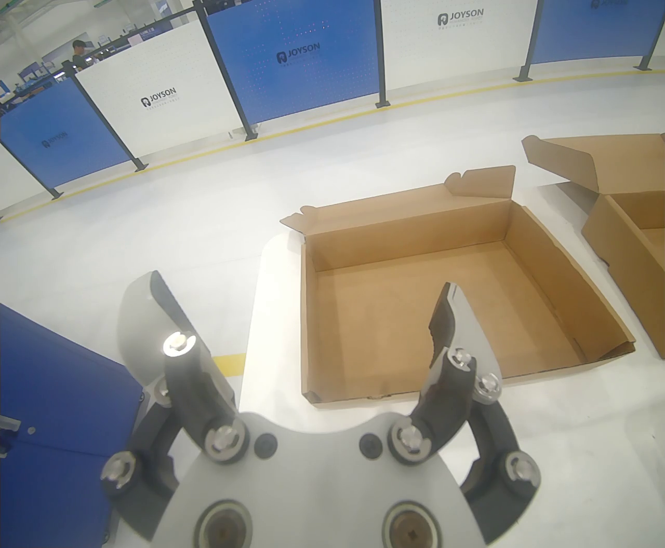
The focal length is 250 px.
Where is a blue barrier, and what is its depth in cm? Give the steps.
Location: (292, 56)
Opposite edges: (227, 68), (375, 31)
Apparent size = √((375 - 227)² + (68 - 31)²) = 153 px
True size ≈ 143.9 cm
Depth = focal length × true size / apparent size = 250 × 143.9 / 153 = 235.1 cm
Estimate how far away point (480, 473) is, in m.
0.065
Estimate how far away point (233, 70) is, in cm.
232.8
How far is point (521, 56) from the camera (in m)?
2.258
